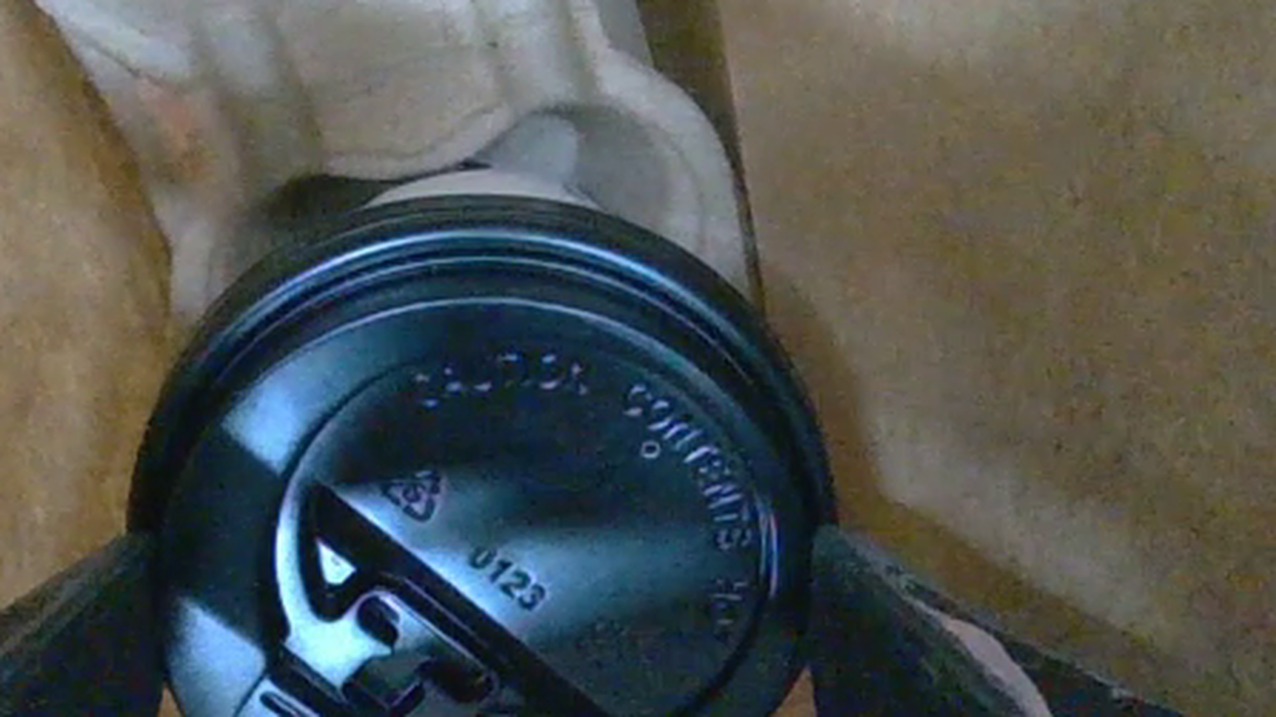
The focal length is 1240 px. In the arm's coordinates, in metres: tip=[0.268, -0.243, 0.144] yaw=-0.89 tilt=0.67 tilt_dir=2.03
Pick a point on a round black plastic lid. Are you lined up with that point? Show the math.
Round black plastic lid: pixel (486, 535)
Spot straight below the gripper: (485, 549)
Error right in the picture ≈ 0.004 m
Error up in the picture ≈ 0.012 m
Picture right, in the arm's axes = (cos(yaw), sin(yaw)) = (cos(-0.89), sin(-0.89)) = (0.629, -0.777)
Picture up, in the arm's axes = (-sin(yaw), cos(yaw)) = (0.777, 0.629)
Move = error right * picture right + error up * picture up = 0.004 * (0.629, -0.777) + 0.012 * (0.777, 0.629) = (0.012, 0.004) m
Target = tip + move = (0.268, -0.243) + (0.012, 0.004) = (0.280, -0.239) m
Distance to move = sqrt(0.012^2 + 0.004^2) = 0.013 m
Lined up (within 0.02 m)? 0.013 < 0.02, so yes
